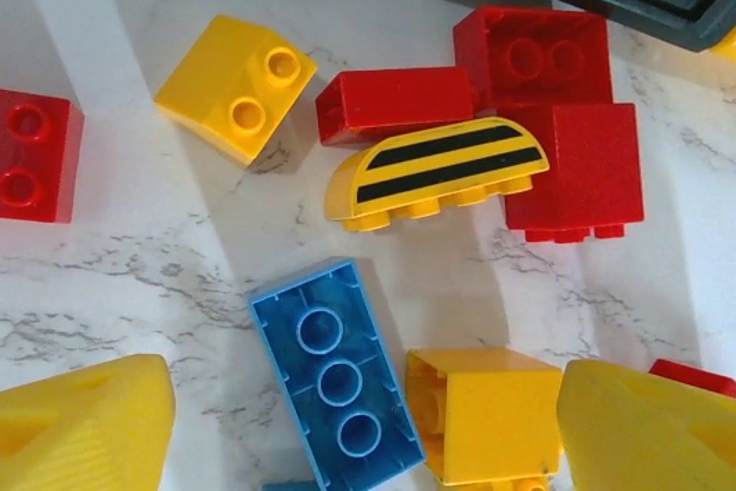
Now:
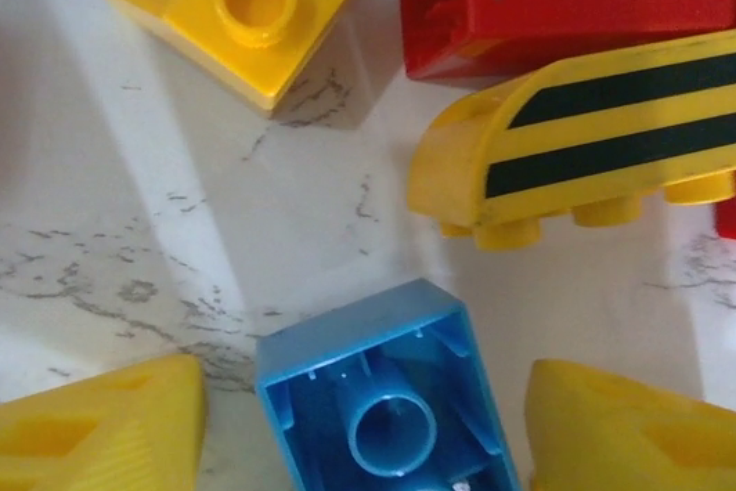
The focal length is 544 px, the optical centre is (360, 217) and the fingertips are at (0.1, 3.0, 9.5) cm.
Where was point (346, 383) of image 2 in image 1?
[294, 313]
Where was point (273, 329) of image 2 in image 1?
[250, 289]
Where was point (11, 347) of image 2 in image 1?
[98, 304]
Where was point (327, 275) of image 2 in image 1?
[280, 257]
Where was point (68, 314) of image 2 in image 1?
[131, 284]
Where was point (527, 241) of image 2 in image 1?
[380, 223]
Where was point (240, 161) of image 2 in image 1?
[228, 193]
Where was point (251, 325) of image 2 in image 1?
[237, 288]
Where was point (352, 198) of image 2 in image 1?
[293, 213]
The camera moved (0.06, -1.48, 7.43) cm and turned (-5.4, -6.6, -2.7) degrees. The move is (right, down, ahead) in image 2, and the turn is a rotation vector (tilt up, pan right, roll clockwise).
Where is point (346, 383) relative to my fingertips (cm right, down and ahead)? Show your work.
Same point in image 1: (294, 313)
Lens distortion: small
Corrected for the turn = (294, 313) rotated by (5.4, 6.6, 2.7) degrees = (354, 259)
Shift in y = 259 - 383 = -124 px
Pixels from centre = 259 - 217 = 42 px
Depth = (focal length × move down - pixels from centre × move ahead) / shift = (544 × (-1.48) - 42 × 7.43) / (-124) = (-805.12 - 312.06) / (-124) = -1117.18 / (-124) = 9.0 cm
Right of the camera = (x - centre x) × depth / focal length = (346 - 360) × 9.0 / 544 = -0.2 cm
Down from the camera = (y - centre y) × depth / focal length = (383 - 217) × 9.0 / 544 = 2.7 cm
From the fingertips = (right, down, depth) - fingertips = (-0.2, 2.7, 9.0) - (0.1, 3.0, 9.5) = (-0.3, -0.3, -0.5) cm
Would closing now pinch that exact spot? yes
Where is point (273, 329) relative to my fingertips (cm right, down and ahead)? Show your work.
Same point in image 1: (250, 289)
Lens distortion: small
Corrected for the turn = (250, 289) rotated by (5.4, 6.6, 2.7) degrees = (313, 233)
Shift in y = 233 - 329 = -96 px
Pixels from centre = 233 - 217 = 16 px
Depth = (focal length × move down - pixels from centre × move ahead) / shift = (544 × (-1.48) - 16 × 7.43) / (-96) = (-805.12 - 118.88) / (-96) = -924 / (-96) = 9.6 cm
Right of the camera = (x - centre x) × depth / focal length = (273 - 360) × 9.6 / 544 = -1.5 cm
Down from the camera = (y - centre y) × depth / focal length = (329 - 217) × 9.6 / 544 = 2.0 cm
From the fingertips = (right, down, depth) - fingertips = (-1.5, 2.0, 9.6) - (0.1, 3.0, 9.5) = (-1.6, -1.0, 0.1) cm
Would closing now pinch that exact spot? maybe
